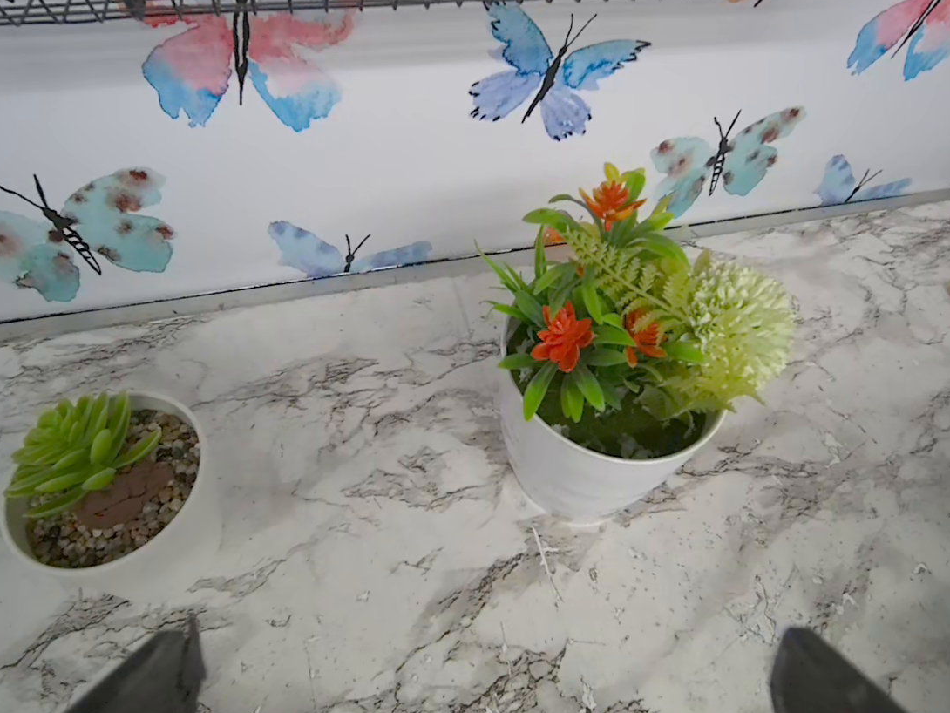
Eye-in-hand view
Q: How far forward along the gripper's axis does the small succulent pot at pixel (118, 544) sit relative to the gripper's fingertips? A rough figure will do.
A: 14 cm
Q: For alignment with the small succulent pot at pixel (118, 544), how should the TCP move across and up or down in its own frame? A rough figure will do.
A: 17 cm to the left, 13 cm down
